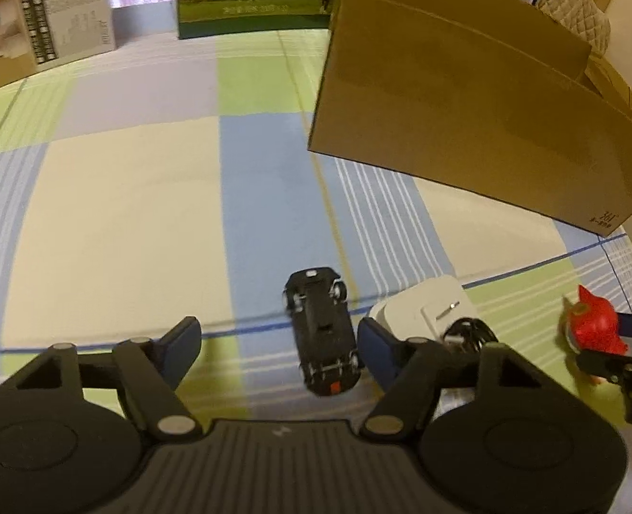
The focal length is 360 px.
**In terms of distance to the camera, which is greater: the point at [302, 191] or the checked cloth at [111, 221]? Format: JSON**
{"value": "point at [302, 191]"}

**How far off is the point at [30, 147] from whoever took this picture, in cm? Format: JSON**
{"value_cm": 20.9}

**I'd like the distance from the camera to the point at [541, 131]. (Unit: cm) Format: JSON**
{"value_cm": 20.1}

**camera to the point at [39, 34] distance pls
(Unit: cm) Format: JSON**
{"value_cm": 21.6}

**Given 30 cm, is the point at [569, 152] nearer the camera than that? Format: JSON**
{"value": true}

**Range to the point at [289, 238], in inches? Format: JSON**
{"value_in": 8.5}

